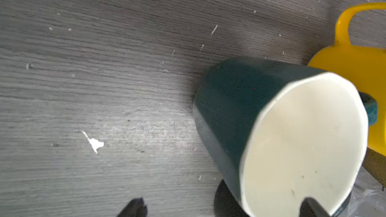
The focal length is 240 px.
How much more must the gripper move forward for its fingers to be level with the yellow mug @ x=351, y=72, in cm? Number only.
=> 11.7
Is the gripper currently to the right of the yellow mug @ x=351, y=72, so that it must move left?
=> No
